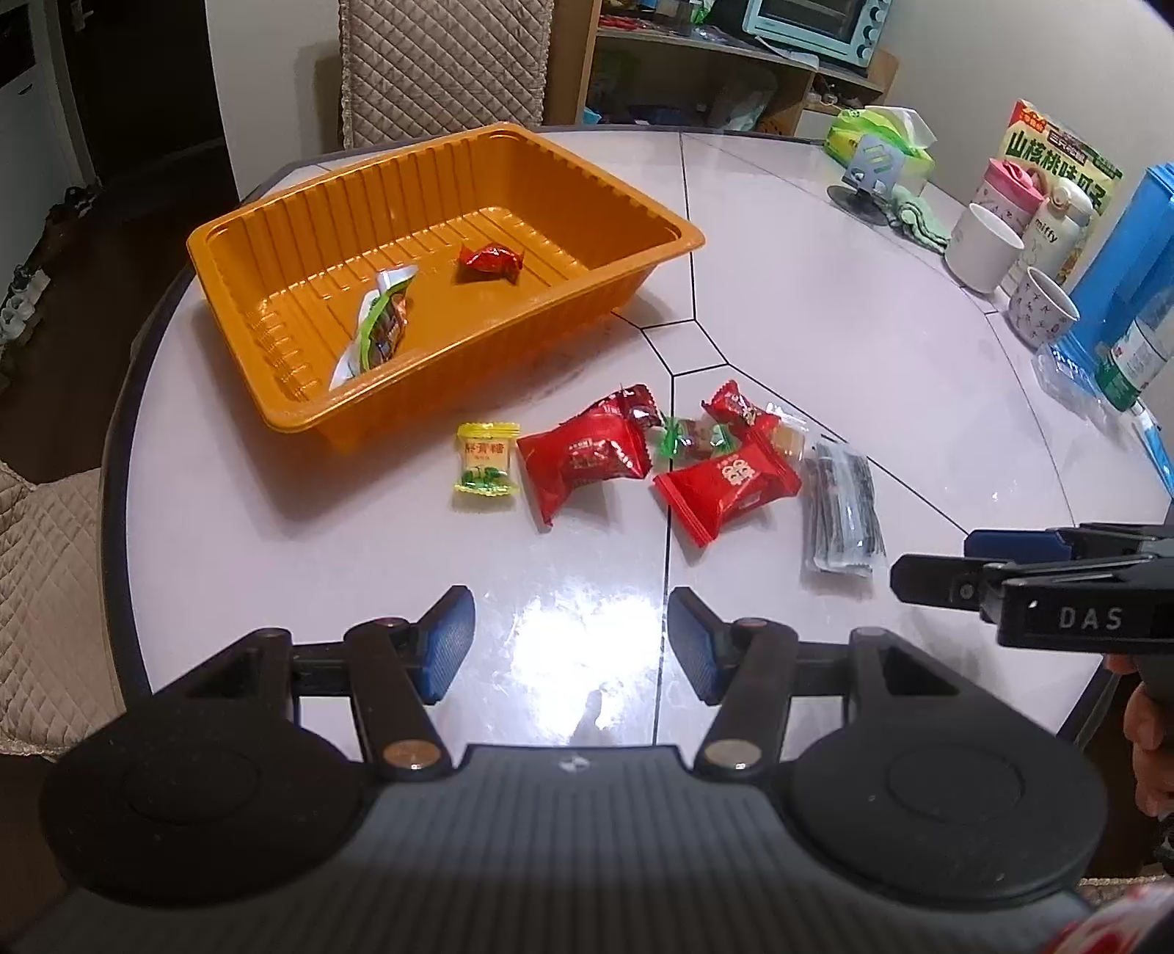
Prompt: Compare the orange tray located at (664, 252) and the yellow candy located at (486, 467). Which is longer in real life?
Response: the orange tray

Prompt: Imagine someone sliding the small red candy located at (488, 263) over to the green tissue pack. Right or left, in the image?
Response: right

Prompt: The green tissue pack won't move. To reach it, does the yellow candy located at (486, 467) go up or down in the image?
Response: up

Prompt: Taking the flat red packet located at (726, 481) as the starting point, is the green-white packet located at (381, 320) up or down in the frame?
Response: up

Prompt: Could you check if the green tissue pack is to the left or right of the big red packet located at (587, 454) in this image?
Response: right

